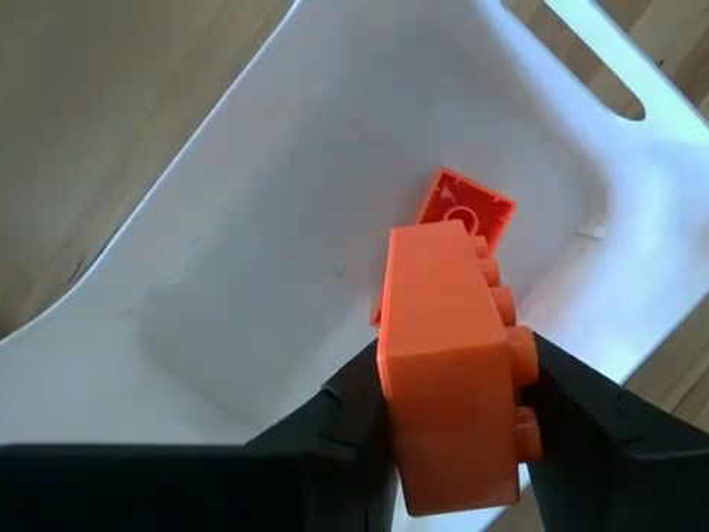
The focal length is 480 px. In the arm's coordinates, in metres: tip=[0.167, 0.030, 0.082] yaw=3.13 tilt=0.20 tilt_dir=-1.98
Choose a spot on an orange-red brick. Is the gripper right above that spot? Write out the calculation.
Orange-red brick: at (452, 368)
Going straight down, the gripper lands at: (464, 353)
Offset right in the image ≈ -0.007 m
Offset up in the image ≈ 0.010 m (measured in the arm's xy plane; from this camera angle, the point appears below the landing spot)
Image right, in the arm's axes = (cos(yaw), sin(yaw)) = (cos(3.13), sin(3.13)) = (-1.000, 0.012)
Image up, in the arm's axes = (-sin(yaw), cos(yaw)) = (-0.012, -1.000)
Move = offset right * image right + offset up * image up = -0.007 * (-1.000, 0.012) + 0.010 * (-0.012, -1.000) = (0.007, -0.010) m
Goal = tip + move = (0.167, 0.030) + (0.007, -0.010) = (0.174, 0.020) m
Length of the move = sqrt(0.007^2 + (-0.010)^2) = 0.012 m
Lined up (within 0.02 m)? 0.012 < 0.02, so yes
